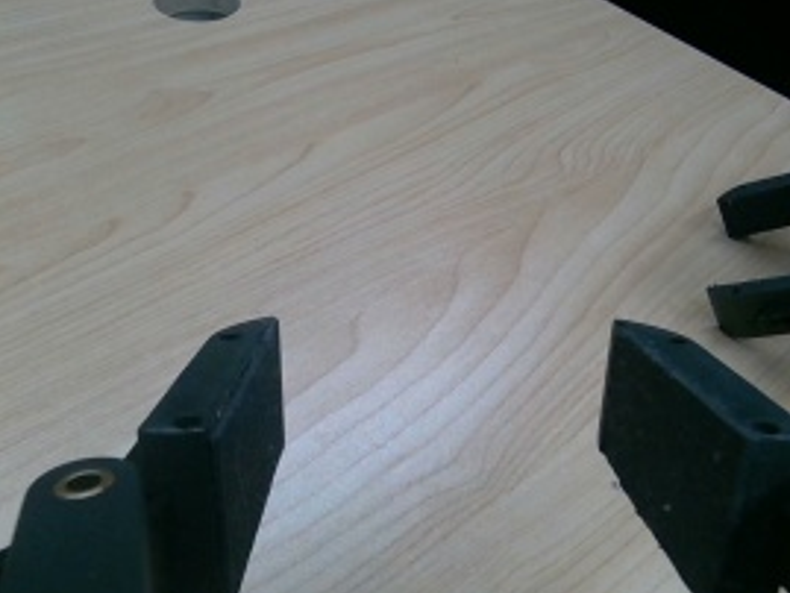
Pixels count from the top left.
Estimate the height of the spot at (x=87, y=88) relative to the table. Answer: Approx. 0.0 centimetres
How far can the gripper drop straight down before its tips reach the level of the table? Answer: Approx. 9.3 centimetres
